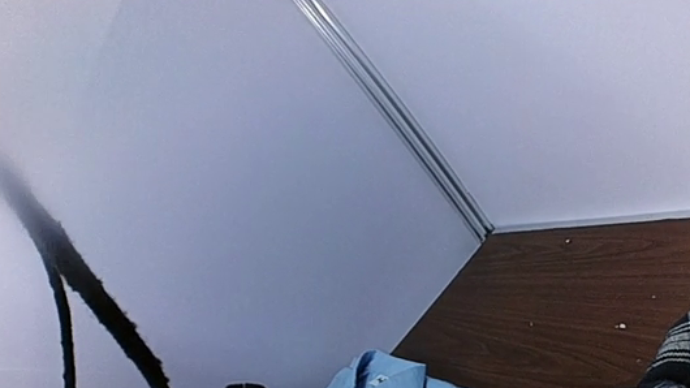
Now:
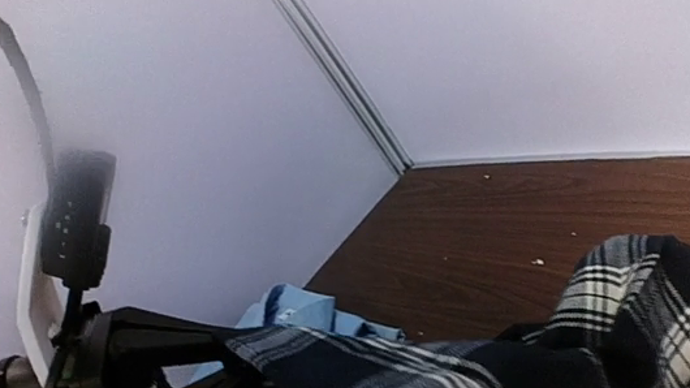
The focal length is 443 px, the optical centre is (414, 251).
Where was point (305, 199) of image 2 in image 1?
[391, 267]
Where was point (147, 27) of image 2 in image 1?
[232, 103]
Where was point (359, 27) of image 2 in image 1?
[437, 99]
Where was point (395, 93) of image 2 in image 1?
[474, 161]
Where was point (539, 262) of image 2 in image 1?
[621, 326]
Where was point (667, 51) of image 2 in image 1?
out of view
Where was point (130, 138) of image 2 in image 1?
[220, 209]
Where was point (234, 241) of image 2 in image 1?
[323, 308]
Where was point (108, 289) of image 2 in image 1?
[199, 351]
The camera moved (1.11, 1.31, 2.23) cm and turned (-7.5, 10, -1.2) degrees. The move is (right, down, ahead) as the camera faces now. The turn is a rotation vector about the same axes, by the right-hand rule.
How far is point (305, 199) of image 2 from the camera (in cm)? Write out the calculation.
Same point in image 1: (391, 267)
Lens distortion: small
Corrected for the turn = (391, 267) rotated by (7.5, -10, 1.2) degrees = (312, 207)
Parallax in y = 207 − 199 = 8 px, too small to triangulate
Depth ≈ 72.2 cm
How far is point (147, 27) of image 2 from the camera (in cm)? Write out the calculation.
Same point in image 1: (232, 103)
Lens distortion: too large to triangulate
Depth ≈ 51.0 cm
